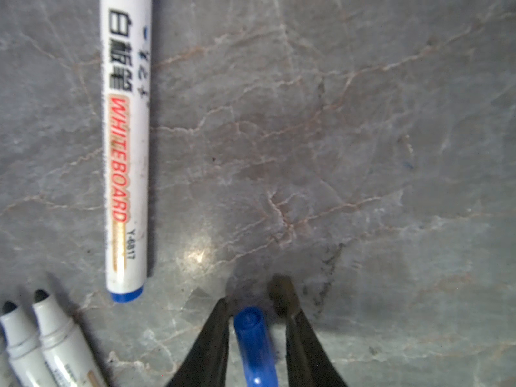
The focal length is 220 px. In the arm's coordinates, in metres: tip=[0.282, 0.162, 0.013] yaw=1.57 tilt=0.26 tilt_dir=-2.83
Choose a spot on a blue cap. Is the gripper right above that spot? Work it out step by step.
Blue cap: at (250, 325)
Going straight down, the gripper lands at: (254, 310)
Offset right in the image ≈ -0.001 m
Offset up in the image ≈ -0.002 m
Image right, in the arm's axes = (cos(yaw), sin(yaw)) = (cos(1.57), sin(1.57)) = (0.001, 1.000)
Image up, in the arm's axes = (-sin(yaw), cos(yaw)) = (-1.000, 0.001)
Move = offset right × image right + offset up × image up = -0.001 × (0.001, 1.000) + (-0.002) × (-1.000, 0.001) = (0.002, -0.001) m
New position = tip + move = (0.282, 0.162) + (0.002, -0.001) = (0.284, 0.161) m
Distance to move = √(0.002² + (-0.001)²) = 0.002 m
Lined up (within 0.02 m)? 0.002 < 0.02, so yes
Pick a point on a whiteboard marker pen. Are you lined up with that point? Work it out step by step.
Whiteboard marker pen: at (125, 16)
Going straight down, the gripper lands at: (254, 310)
Offset right in the image ≈ -0.037 m
Offset up in the image ≈ 0.101 m
Image right, in the arm's axes = (cos(yaw), sin(yaw)) = (cos(1.57), sin(1.57)) = (0.001, 1.000)
Image up, in the arm's axes = (-sin(yaw), cos(yaw)) = (-1.000, 0.001)
Move = offset right × image right + offset up × image up = -0.037 × (0.001, 1.000) + 0.101 × (-1.000, 0.001) = (-0.101, -0.037) m
New position = tip + move = (0.282, 0.162) + (-0.101, -0.037) = (0.181, 0.125) m
Distance to move = √((-0.101)² + (-0.037)²) = 0.108 m
Lined up (within 0.02 m)? 0.108 ≥ 0.02, so no
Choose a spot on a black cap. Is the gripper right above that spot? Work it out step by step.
Black cap: at (41, 294)
Going straight down, the gripper lands at: (254, 310)
Offset right in the image ≈ -0.093 m
Offset up in the image ≈ 0.006 m
Image right, in the arm's axes = (cos(yaw), sin(yaw)) = (cos(1.57), sin(1.57)) = (0.001, 1.000)
Image up, in the arm's axes = (-sin(yaw), cos(yaw)) = (-1.000, 0.001)
Move = offset right × image right + offset up × image up = -0.093 × (0.001, 1.000) + 0.006 × (-1.000, 0.001) = (-0.006, -0.093) m
New position = tip + move = (0.282, 0.162) + (-0.006, -0.093) = (0.276, 0.069) m
Distance to move = √((-0.006)² + (-0.093)²) = 0.093 m
Lined up (within 0.02 m)? 0.093 ≥ 0.02, so no
